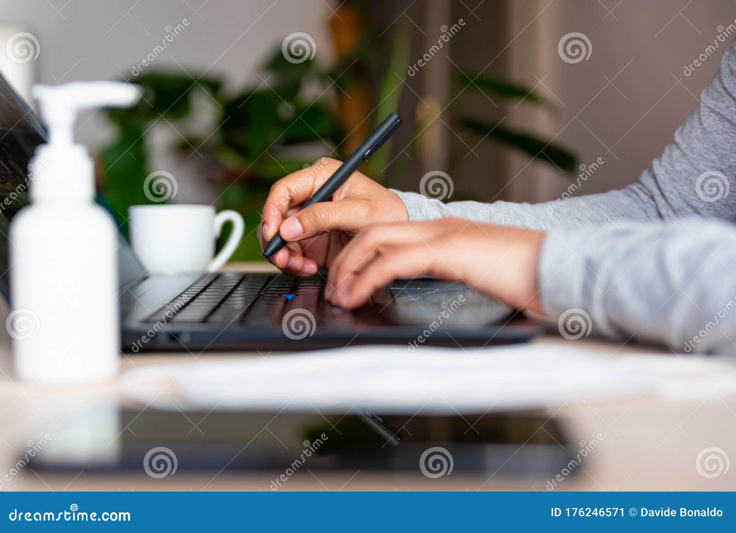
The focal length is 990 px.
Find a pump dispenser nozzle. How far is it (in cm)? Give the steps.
Position in the image: (61, 148)
Edge pixels: (45, 199), (92, 82)
Apparent size = sqrt((92 - 45)**2 + (199 - 82)**2) = 126 px
Actual size ~ 5.7 cm
Depth = focal length * actual size / apparent size = 990 * 5.7 / 126 = 44.8 cm
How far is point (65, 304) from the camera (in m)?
0.448
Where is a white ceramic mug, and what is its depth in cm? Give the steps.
Position in the image: (181, 236)
Edge pixels: (131, 235), (240, 238)
Apparent size = sqrt((240 - 131)**2 + (238 - 235)**2) = 109 px
Actual size ~ 9.3 cm
Depth = focal length * actual size / apparent size = 990 * 9.3 / 109 = 84.5 cm
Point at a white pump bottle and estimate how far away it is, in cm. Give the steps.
Position in the image: (66, 250)
Edge pixels: (60, 382), (75, 82)
Apparent size = sqrt((75 - 60)**2 + (382 - 82)**2) = 300 px
Actual size ~ 13.6 cm
Depth = focal length * actual size / apparent size = 990 * 13.6 / 300 = 44.9 cm
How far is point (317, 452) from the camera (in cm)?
39.5
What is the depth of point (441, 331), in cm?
50.1
